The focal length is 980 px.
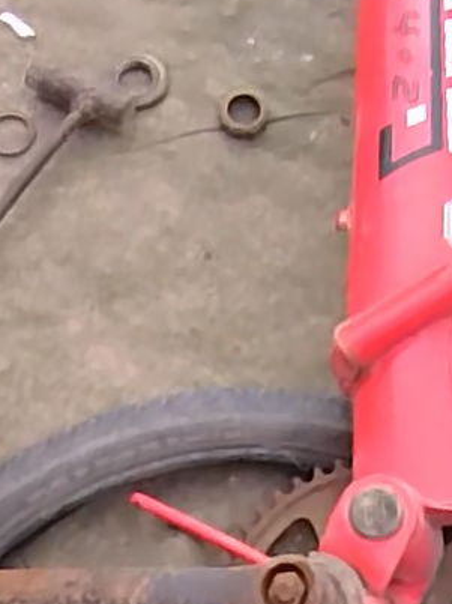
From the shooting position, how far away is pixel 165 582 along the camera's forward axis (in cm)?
42.6

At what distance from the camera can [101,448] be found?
527 mm

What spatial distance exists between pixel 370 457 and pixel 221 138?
258 millimetres

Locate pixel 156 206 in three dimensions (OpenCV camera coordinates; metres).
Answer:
(-0.045, -0.062, 0.627)

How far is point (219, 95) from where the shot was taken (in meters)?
0.65

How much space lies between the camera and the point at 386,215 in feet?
1.71

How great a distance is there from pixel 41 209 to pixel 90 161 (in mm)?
46

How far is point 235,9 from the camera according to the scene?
0.67m

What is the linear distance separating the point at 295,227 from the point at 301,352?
0.265 ft

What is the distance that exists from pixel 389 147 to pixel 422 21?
3.52 inches

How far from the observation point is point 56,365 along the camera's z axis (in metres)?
0.59

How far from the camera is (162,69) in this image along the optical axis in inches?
25.78

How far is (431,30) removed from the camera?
1.844 ft

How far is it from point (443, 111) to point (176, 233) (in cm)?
18.4

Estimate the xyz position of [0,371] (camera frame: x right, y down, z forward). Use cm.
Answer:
(-13.4, 4.1, 58.2)

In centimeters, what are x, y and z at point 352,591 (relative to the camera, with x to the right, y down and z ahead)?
(5.4, 12.3, 43.2)

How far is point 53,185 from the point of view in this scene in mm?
622
